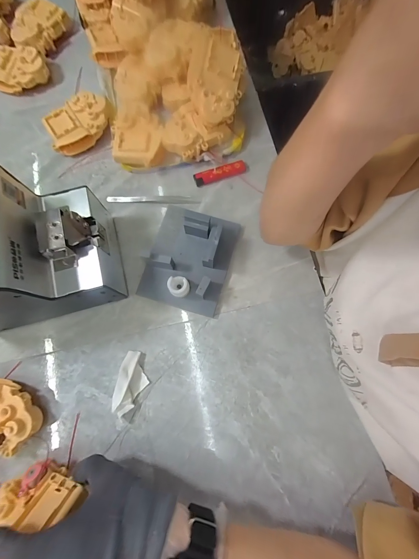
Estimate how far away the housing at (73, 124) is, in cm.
39.1
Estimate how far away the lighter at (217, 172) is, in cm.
38.3
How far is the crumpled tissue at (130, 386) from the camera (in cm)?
31.2
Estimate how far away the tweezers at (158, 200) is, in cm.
37.7
